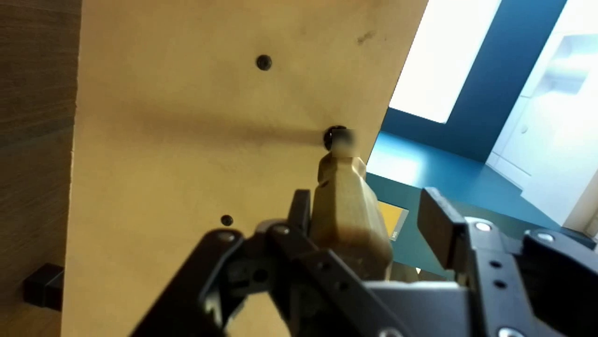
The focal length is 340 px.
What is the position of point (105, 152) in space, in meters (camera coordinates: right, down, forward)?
(-0.204, -0.018, 0.358)

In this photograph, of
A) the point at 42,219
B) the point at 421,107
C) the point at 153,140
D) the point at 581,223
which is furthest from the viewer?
the point at 421,107

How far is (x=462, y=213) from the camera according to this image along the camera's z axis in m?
2.197

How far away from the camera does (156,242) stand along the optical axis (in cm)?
39.0

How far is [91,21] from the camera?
316mm

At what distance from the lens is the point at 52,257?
4.542ft

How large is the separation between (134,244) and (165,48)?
22.2cm

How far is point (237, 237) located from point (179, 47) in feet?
0.850

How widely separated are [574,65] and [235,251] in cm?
359.4

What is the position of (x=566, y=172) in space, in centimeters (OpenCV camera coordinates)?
(183.6, 1.8, 237.7)

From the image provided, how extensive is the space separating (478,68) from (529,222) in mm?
1826

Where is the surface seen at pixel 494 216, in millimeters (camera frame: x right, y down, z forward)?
(1217, 292, 2170)

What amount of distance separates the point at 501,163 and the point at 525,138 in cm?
33.1

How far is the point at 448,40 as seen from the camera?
3322 millimetres

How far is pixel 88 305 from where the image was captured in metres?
0.434

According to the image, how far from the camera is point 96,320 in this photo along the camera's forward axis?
442 mm

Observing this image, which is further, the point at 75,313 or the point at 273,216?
the point at 75,313

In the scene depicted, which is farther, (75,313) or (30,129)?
(30,129)

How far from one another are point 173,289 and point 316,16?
0.266 m

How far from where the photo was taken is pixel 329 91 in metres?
0.316

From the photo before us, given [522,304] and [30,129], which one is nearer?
[522,304]

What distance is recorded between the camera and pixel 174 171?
0.358 meters

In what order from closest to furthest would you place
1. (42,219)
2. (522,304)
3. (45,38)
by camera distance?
(522,304) → (45,38) → (42,219)
